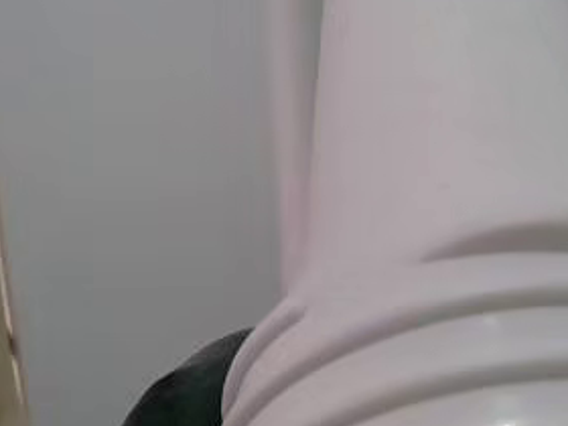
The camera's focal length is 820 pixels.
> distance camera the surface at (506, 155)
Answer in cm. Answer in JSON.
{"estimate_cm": 6.8}
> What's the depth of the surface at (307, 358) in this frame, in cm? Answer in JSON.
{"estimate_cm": 6.3}
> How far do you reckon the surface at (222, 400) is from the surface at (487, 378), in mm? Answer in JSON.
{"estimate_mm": 26}
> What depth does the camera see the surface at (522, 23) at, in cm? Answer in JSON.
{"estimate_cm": 7.9}
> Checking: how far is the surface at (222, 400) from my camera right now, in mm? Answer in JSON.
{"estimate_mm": 73}
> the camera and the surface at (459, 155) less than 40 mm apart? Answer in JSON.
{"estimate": false}
